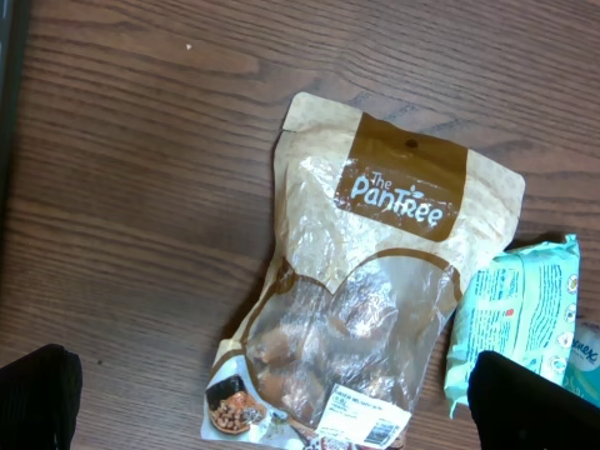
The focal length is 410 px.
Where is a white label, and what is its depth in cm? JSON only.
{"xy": [364, 420], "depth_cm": 24.8}
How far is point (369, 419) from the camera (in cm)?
24.8
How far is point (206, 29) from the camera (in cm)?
24.5
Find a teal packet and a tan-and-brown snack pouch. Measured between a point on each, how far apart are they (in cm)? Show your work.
Teal packet: pixel (516, 308), depth ≈ 25.4 cm
Tan-and-brown snack pouch: pixel (398, 205), depth ≈ 23.2 cm
Gap across the image ≈ 10.4 cm
Depth gap = 25.4 − 23.2 = 2.2 cm
Straight-line distance = √(gap across the image² + depth gap²) = √(10.4² + 2.2²) = 10.6 cm
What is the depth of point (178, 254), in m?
0.265
